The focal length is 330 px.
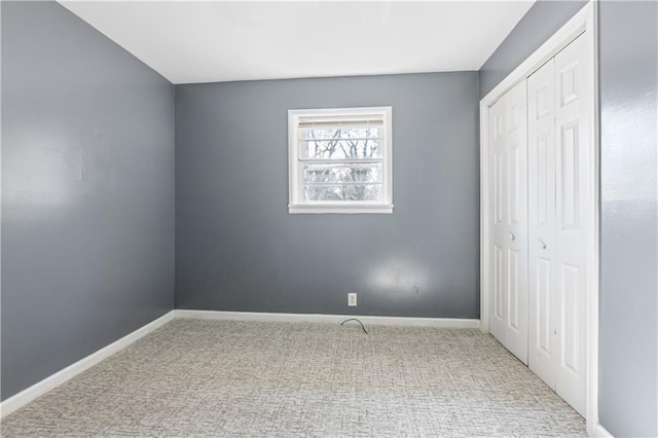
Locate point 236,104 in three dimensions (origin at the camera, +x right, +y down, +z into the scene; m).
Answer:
(-0.94, -1.18, 3.33)

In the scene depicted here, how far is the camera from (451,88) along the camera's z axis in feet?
10.2

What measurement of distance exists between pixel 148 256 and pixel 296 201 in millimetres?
1467

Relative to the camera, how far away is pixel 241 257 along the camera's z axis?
334 cm

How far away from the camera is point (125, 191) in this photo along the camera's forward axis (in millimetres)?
2695

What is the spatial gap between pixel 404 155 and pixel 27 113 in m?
2.78

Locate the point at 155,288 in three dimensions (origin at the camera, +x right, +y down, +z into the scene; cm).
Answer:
(-165, 66, 310)

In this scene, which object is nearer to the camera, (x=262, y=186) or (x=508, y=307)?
(x=508, y=307)

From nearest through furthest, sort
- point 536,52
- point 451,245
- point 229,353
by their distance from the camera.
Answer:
point 536,52 < point 229,353 < point 451,245

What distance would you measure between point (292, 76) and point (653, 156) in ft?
9.21

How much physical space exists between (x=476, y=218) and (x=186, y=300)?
303 cm

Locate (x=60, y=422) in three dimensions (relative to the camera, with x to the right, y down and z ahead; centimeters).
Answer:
(-141, 106, 170)

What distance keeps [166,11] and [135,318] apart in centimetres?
240

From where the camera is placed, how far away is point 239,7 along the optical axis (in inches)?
83.2

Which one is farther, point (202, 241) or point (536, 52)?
point (202, 241)

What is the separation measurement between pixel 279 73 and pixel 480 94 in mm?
1918

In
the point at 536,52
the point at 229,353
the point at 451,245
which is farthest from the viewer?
the point at 451,245

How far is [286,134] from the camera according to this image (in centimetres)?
328

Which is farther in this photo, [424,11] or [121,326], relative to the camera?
[121,326]

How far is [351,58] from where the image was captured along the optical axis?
2.81m

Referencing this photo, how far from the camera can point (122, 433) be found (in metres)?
1.61

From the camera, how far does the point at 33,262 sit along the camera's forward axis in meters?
1.90

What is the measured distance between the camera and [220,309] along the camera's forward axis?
3375mm
